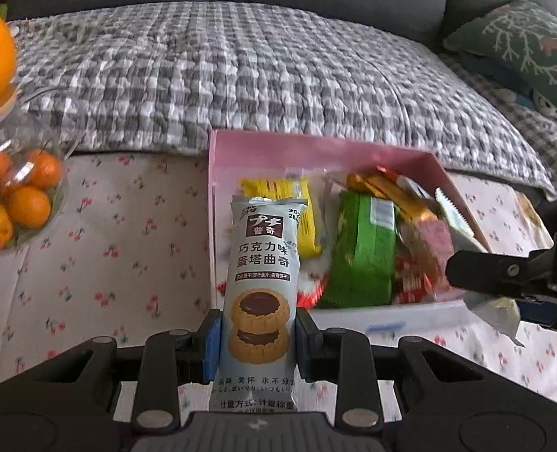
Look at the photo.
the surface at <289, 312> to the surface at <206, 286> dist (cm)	14.6
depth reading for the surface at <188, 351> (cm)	9.6
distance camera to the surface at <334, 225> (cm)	30.5
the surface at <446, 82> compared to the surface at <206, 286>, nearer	surface at <206, 286>
